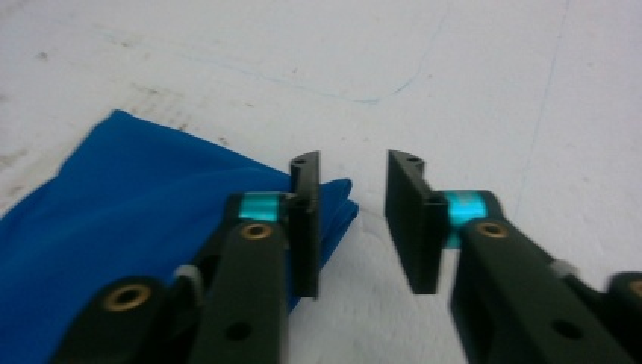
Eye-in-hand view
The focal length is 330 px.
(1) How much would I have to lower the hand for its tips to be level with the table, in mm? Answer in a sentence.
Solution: The tips are 45 mm up.
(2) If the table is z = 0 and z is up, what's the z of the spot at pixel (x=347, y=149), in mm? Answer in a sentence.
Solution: It's 0 mm up.
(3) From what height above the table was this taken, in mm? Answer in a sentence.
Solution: The camera is at 143 mm.
